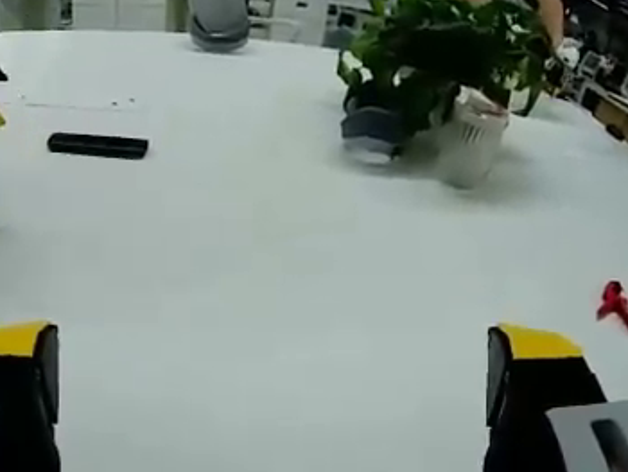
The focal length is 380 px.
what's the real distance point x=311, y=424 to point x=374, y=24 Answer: I'd say 0.606 m.
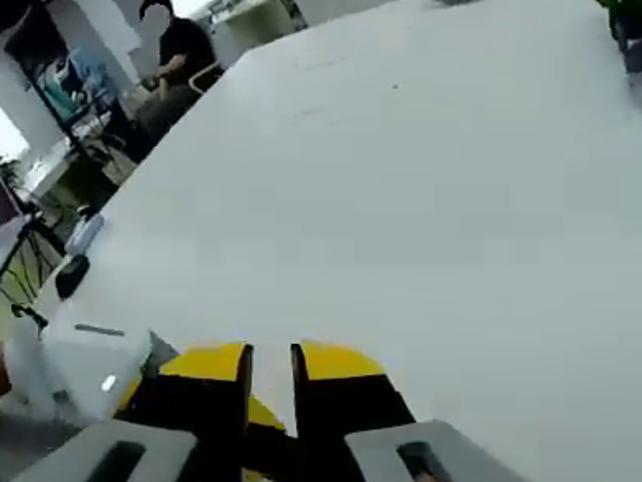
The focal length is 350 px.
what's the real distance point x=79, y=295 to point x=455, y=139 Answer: I'd say 0.673 m.
